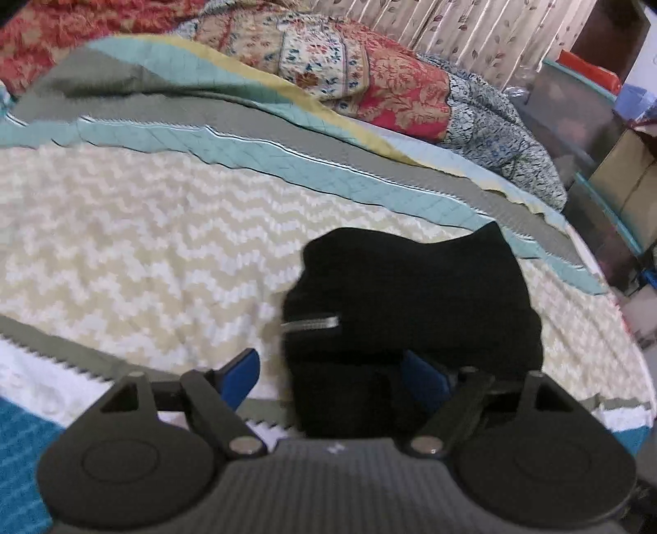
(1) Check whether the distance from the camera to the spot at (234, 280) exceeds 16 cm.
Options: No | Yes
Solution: Yes
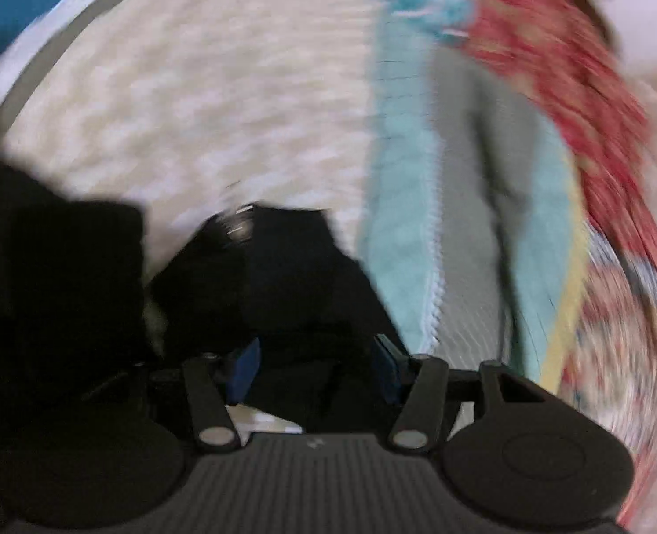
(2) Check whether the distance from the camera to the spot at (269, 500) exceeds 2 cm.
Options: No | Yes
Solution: Yes
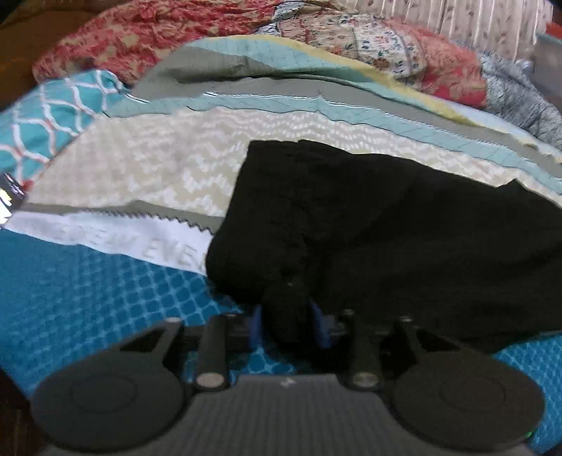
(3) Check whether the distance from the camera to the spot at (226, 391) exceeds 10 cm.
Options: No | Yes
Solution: No
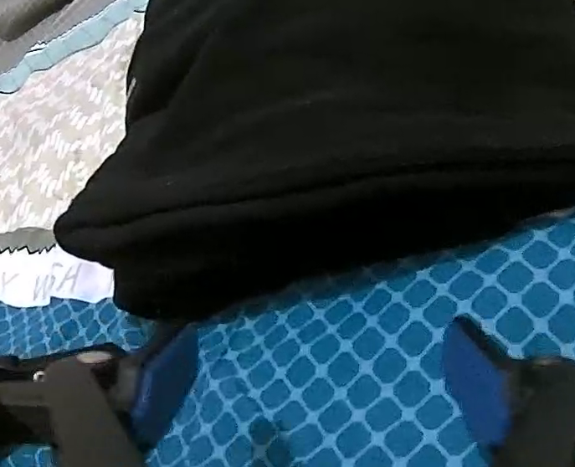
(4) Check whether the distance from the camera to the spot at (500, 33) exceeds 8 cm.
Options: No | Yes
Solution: Yes
